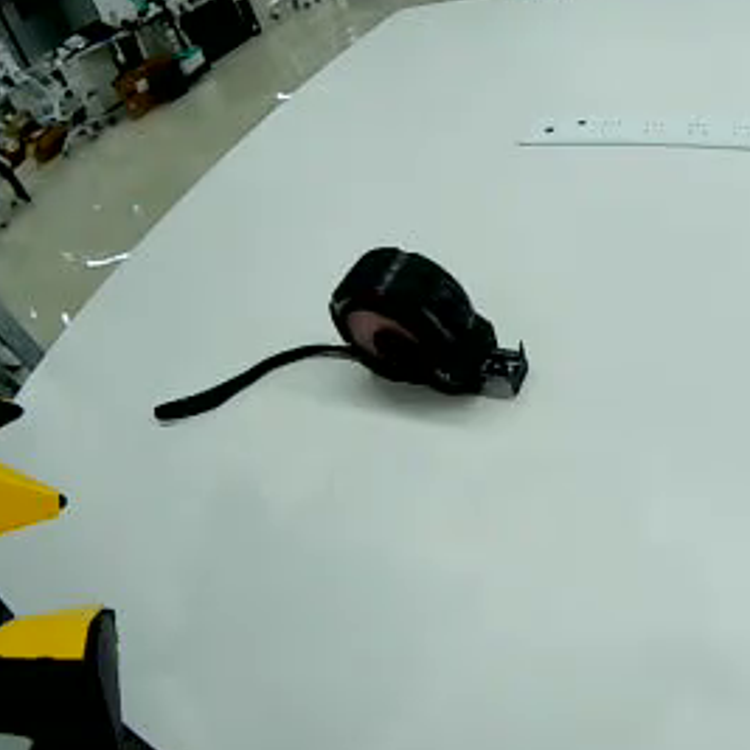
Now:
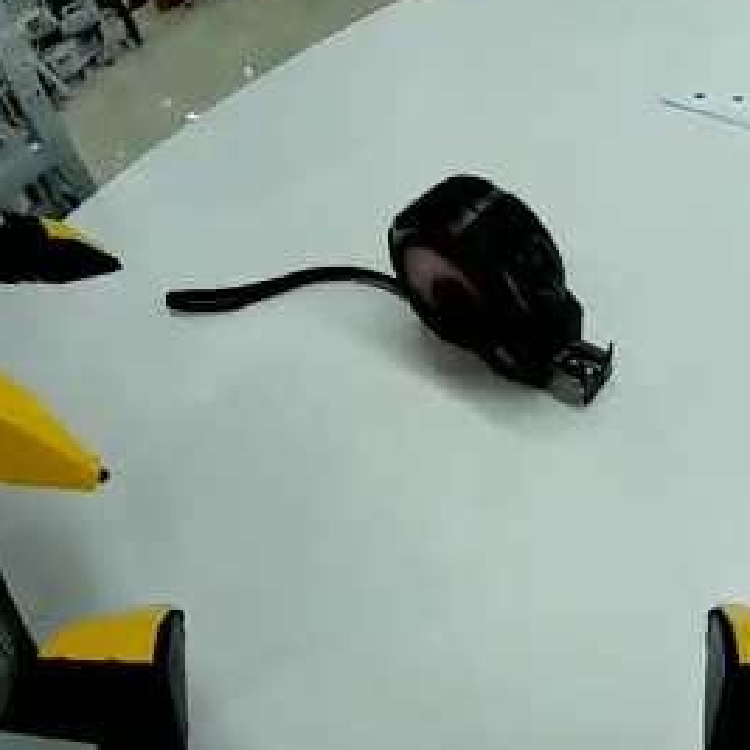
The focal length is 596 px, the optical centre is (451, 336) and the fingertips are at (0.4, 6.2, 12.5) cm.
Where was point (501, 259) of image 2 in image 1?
[421, 302]
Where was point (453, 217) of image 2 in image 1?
[377, 281]
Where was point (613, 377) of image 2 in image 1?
[530, 368]
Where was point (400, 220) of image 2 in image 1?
[336, 295]
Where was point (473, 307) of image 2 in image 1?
[410, 346]
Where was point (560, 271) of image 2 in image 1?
[466, 299]
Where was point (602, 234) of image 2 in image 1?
[495, 266]
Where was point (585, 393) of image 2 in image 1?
[512, 387]
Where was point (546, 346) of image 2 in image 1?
[473, 360]
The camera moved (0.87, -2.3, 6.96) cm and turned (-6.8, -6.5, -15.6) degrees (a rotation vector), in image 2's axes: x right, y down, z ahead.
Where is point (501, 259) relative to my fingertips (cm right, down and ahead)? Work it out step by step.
Same point in image 1: (421, 302)
Lens distortion: small
Corrected for the turn = (421, 302) rotated by (6.8, 6.5, 15.6) degrees = (508, 233)
Shift in y = 233 - 259 = -26 px
Pixels from centre = 233 - 336 = -103 px
Depth = (focal length × move down - pixels from centre × move ahead) / shift = (596 × (-2.3) - (-103) × 6.96) / (-26) = (-1370.8 - (-716.88)) / (-26) = -653.92 / (-26) = 25.2 cm
Right of the camera = (x - centre x) × depth / focal length = (501 - 451) × 25.2 / 596 = 2.1 cm
Down from the camera = (y - centre y) × depth / focal length = (259 - 336) × 25.2 / 596 = -3.3 cm
Offset = (right, down, depth) - fingertips = (2.1, -3.3, 25.2) - (0.4, 6.2, 12.5) = (1.7, -9.5, 12.7) cm
Between the fingers? no
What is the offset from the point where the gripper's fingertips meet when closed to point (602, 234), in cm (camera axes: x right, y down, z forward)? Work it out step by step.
Same point in image 1: (495, 266)
Lens distortion: too large to triangulate
Depth ≈ 34.7 cm
Right of the camera ≈ 9.1 cm
Down from the camera ≈ -6.1 cm
Offset = (right, down, depth) - fingertips = (9.1, -6.1, 34.7) - (0.4, 6.2, 12.5) = (8.7, -12.3, 22.2) cm
Between the fingers? no
